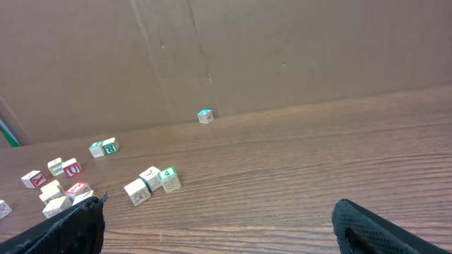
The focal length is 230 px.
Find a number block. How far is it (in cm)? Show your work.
Location: (168, 177)
Edges: (165, 169), (174, 190)
Apparent span = √((174 - 165)² + (190 - 169)²) = 23 px
Actual span ≈ 3.9 cm
Distance = focal length × actual span / apparent span = 230 × 3.9 / 23 = 39.0 cm
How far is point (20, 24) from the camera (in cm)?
64.6
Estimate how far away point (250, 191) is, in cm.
36.0
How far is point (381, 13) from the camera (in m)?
0.475
